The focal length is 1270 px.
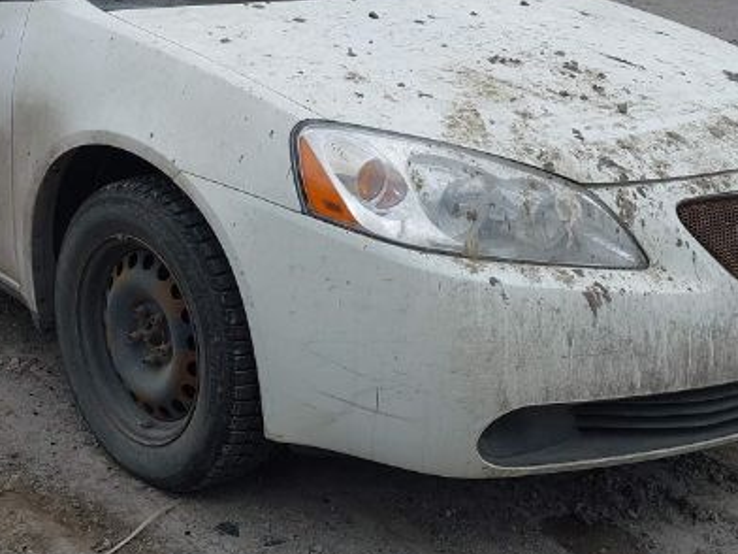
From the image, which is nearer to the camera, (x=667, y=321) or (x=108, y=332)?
(x=667, y=321)

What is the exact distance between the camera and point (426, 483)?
10.4 feet

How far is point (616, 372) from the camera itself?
259cm

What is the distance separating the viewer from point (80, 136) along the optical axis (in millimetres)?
2958

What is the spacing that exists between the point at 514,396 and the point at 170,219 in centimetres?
84

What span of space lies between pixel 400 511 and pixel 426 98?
98 centimetres

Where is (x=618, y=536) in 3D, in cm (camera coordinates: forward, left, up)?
(300, -56, -59)

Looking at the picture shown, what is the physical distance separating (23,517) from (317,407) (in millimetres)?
786

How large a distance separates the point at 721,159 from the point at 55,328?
1708 mm

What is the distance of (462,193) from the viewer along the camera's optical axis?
8.36ft

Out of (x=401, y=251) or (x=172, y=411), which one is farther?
(x=172, y=411)

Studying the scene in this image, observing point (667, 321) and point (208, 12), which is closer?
point (667, 321)

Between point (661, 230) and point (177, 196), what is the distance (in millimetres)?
1047

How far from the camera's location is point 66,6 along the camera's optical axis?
311 centimetres

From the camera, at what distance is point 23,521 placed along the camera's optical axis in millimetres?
2886

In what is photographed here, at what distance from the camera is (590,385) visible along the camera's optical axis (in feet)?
8.45

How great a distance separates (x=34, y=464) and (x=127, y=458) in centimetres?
27

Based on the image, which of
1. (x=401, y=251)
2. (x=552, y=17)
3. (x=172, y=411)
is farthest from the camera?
(x=552, y=17)

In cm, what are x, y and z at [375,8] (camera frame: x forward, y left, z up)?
(333, -2, 71)

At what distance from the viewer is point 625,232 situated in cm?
261

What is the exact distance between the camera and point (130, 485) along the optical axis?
3062 millimetres

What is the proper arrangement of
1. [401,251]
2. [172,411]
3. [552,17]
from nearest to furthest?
[401,251] < [172,411] < [552,17]

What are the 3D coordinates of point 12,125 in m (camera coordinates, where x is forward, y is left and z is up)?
(3.16, 0.91, 0.38)
